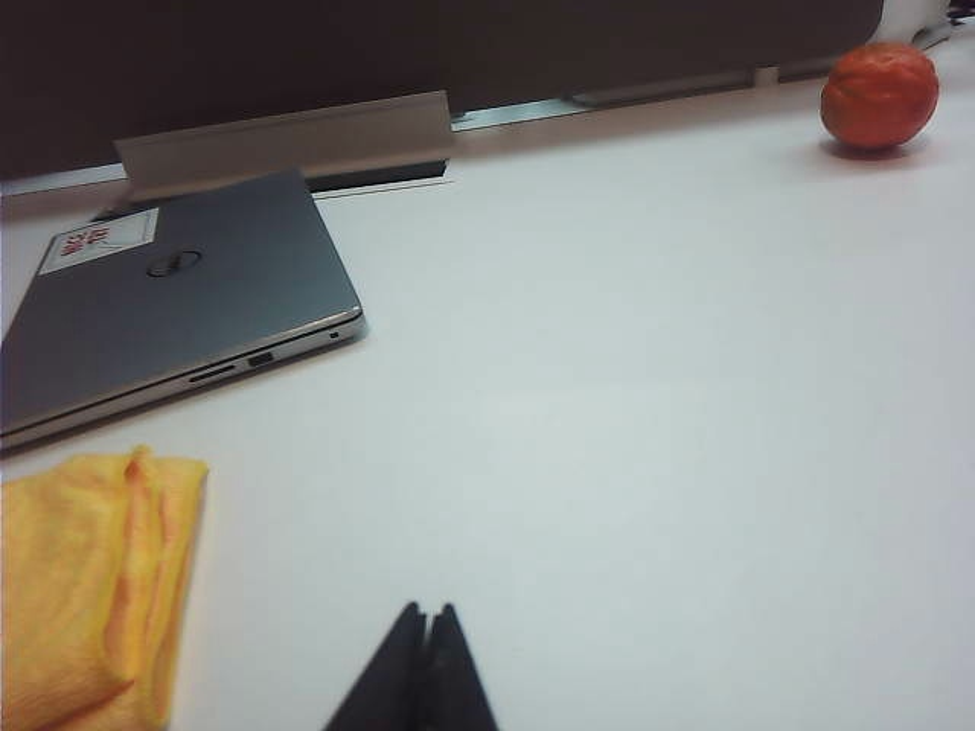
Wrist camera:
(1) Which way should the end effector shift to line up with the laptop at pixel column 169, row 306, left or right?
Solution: Should be left.
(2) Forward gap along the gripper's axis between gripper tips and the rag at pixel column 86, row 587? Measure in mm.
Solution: 117 millimetres along the approach axis.
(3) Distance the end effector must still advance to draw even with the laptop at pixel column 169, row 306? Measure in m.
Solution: 0.35 metres or so.
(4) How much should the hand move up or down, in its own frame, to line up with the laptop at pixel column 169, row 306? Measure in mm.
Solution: Go 128 millimetres down.
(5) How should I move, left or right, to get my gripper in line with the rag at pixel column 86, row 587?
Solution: I'm going with left.
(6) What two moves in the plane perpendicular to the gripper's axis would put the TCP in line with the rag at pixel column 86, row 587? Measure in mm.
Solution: Move the gripper 150 millimetres left and 130 millimetres down.
